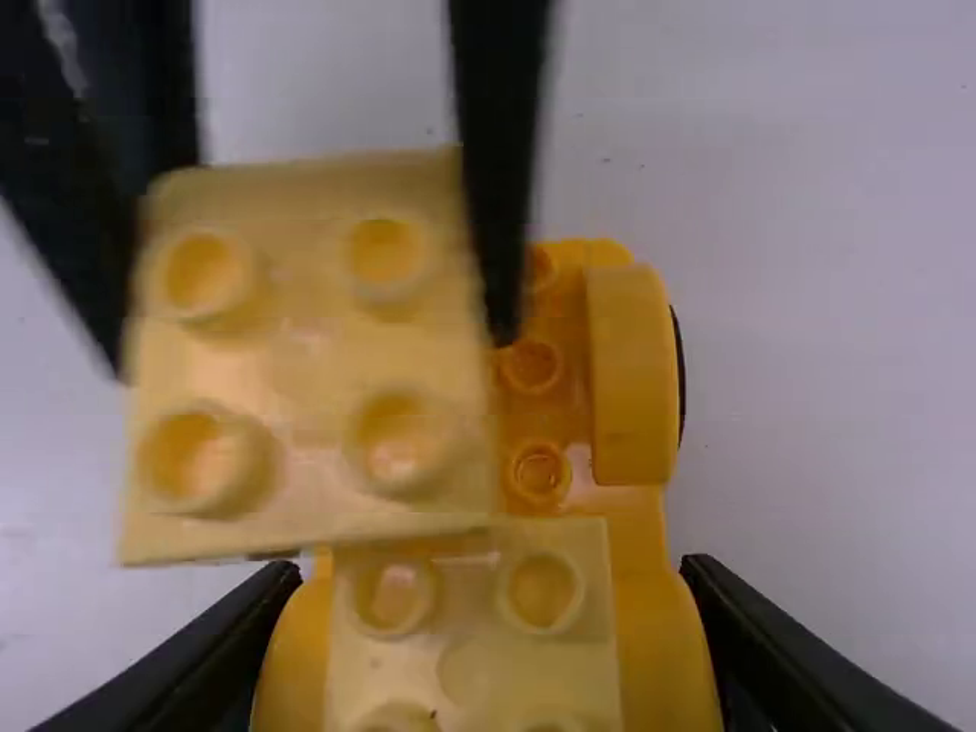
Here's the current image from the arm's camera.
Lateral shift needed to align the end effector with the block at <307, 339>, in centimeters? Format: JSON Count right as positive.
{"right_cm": -1.7}
